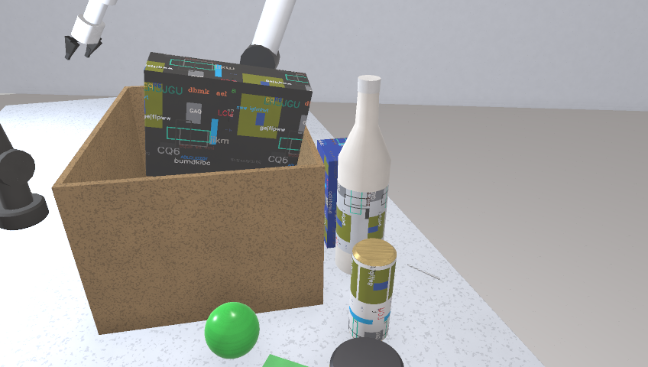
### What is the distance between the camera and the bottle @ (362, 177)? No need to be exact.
60 cm

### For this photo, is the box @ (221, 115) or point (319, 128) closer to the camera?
the box @ (221, 115)

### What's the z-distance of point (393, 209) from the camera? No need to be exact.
86 cm

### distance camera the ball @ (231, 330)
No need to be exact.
51 cm

